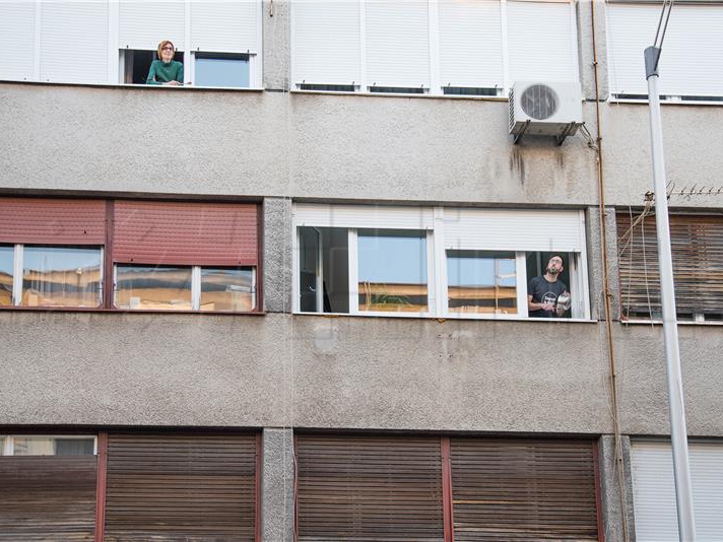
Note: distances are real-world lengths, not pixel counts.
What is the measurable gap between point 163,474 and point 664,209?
630cm

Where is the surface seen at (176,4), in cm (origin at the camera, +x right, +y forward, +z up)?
(-237, 1436, 341)

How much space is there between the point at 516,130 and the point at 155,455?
5.85m

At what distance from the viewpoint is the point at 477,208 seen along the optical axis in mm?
14043

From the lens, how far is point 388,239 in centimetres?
1390

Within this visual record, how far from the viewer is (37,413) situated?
1268 cm

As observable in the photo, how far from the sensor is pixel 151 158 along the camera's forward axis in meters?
13.6

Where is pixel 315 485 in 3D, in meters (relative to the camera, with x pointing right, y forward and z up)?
(-0.53, 12.97, -2.48)

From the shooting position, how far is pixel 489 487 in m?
13.1

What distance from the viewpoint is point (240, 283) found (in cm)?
1359

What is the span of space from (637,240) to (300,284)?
4.27 meters

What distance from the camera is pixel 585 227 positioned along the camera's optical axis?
1409 cm

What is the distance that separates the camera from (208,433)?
1301cm

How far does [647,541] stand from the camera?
42.7 ft

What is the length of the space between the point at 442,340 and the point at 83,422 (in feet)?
13.9

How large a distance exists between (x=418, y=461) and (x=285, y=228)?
10.5 ft

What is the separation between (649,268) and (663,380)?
1.47 meters

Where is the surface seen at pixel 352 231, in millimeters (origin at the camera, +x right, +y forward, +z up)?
(-107, 13861, 483)
